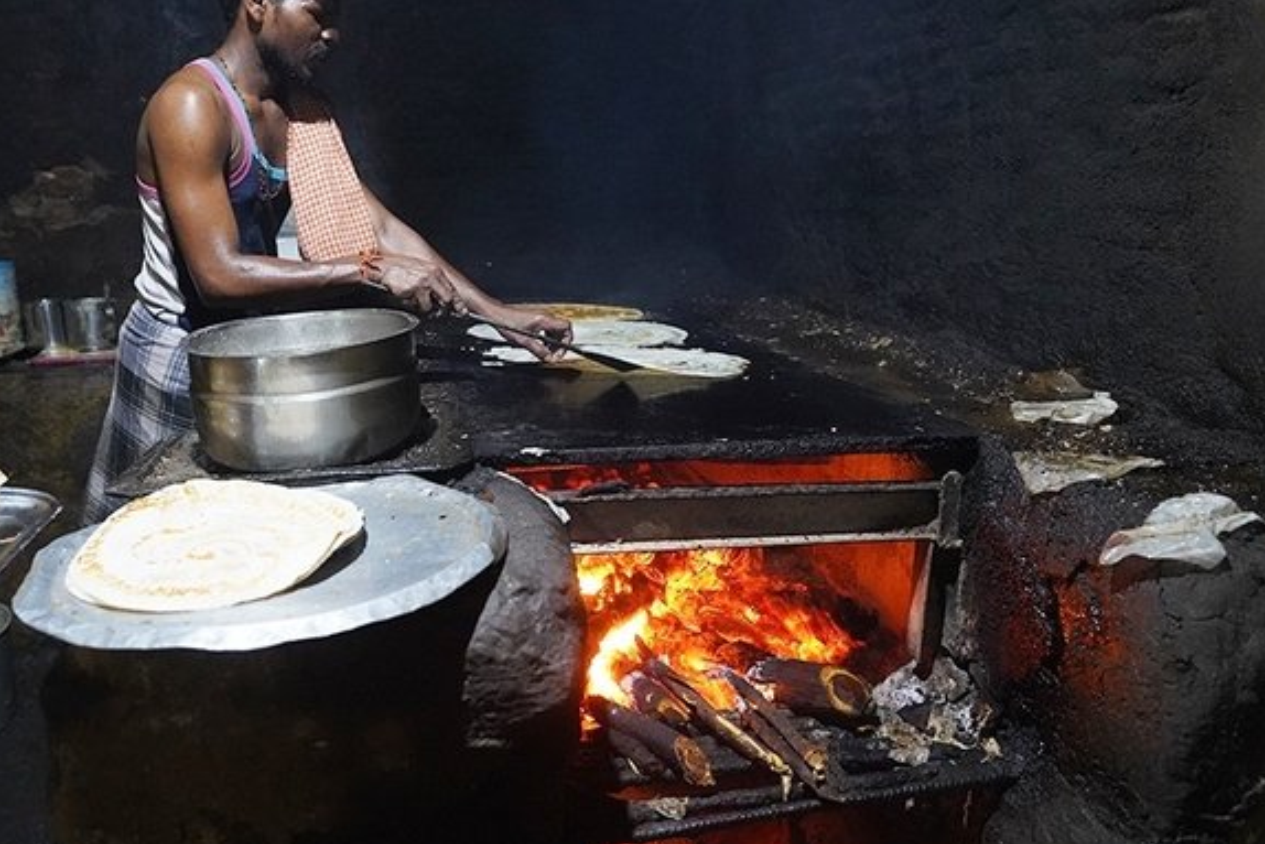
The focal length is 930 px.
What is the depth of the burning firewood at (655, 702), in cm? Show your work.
Edges: (621, 682), (689, 719)
True size: about 23.5 cm
Size in the image = sqrt((689 - 621)^2 + (719 - 682)^2) = 77 px
Distance from the camera = focal length * true size / size in the image = 930 * 23.5 / 77 = 283.8 cm
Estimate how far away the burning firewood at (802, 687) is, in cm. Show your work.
Edges: (746, 676), (873, 699)
True size: about 38.2 cm
Size in the image = sqrt((873 - 746)^2 + (699 - 676)^2) = 129 px
Distance from the camera = focal length * true size / size in the image = 930 * 38.2 / 129 = 275.4 cm
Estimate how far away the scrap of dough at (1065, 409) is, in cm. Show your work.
Edges: (1012, 419), (1119, 406)
True size: about 33.7 cm
Size in the image = sqrt((1119 - 1012)^2 + (419 - 406)^2) = 108 px
Distance from the camera = focal length * true size / size in the image = 930 * 33.7 / 108 = 290.2 cm
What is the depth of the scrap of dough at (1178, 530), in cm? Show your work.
Edges: (1099, 563), (1258, 516)
True size: about 38.1 cm
Size in the image = sqrt((1258 - 1099)^2 + (563 - 516)^2) = 166 px
Distance from the camera = focal length * true size / size in the image = 930 * 38.1 / 166 = 213.5 cm
